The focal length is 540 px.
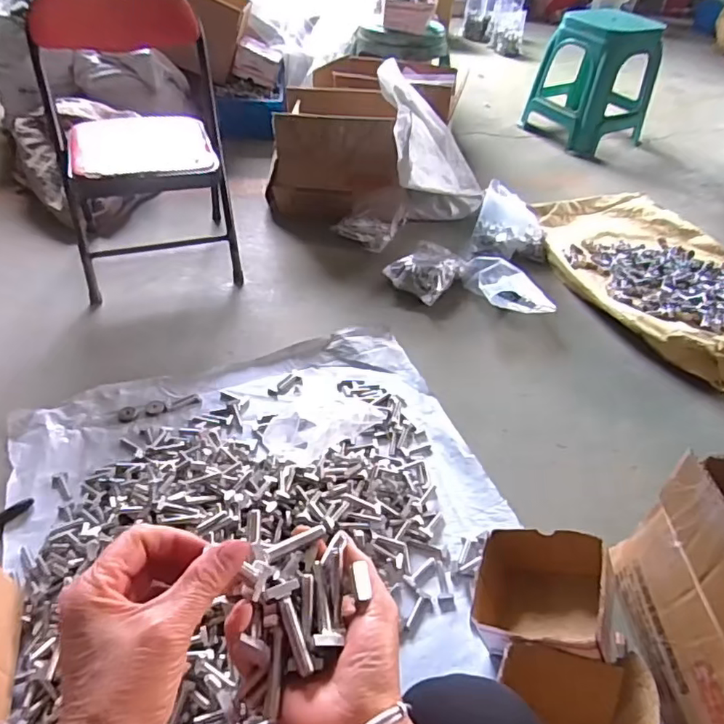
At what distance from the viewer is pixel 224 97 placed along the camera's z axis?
177.2cm

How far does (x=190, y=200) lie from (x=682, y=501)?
137.6 cm

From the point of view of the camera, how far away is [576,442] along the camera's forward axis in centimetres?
96.5

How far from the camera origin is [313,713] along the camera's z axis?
11.69 inches

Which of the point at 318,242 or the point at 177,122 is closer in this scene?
the point at 177,122

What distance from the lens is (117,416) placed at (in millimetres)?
940

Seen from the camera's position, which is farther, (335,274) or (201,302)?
(335,274)

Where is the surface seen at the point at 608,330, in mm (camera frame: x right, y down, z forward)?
(538, -69, 1184)

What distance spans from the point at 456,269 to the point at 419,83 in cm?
64.3

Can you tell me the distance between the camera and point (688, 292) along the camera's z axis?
1.290 meters

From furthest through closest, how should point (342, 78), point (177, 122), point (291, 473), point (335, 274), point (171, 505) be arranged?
point (342, 78) → point (335, 274) → point (177, 122) → point (291, 473) → point (171, 505)

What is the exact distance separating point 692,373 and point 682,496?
0.533m

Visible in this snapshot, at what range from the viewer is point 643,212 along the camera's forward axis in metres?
1.562

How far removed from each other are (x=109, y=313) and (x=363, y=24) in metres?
1.371

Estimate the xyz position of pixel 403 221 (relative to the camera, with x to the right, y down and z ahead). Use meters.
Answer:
(0.115, -0.387, 1.495)

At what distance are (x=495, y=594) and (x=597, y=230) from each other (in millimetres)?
1140

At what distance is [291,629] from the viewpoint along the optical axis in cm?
32.3

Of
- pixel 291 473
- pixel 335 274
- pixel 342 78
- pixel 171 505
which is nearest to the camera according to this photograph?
pixel 171 505

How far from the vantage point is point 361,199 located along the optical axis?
1451mm

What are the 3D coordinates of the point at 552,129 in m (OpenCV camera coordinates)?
(0.698, -0.850, 1.989)

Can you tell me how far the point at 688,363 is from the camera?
1.071 m

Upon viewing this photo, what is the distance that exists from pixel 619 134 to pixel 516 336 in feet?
4.344

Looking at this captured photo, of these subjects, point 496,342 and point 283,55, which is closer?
point 496,342
